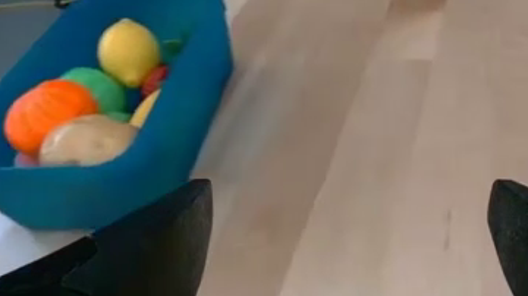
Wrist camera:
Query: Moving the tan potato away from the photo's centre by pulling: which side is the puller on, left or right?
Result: left
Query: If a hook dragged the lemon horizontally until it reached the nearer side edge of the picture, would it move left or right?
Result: left
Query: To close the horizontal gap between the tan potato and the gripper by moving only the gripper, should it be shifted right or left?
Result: left
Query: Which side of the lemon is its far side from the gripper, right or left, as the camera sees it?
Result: left
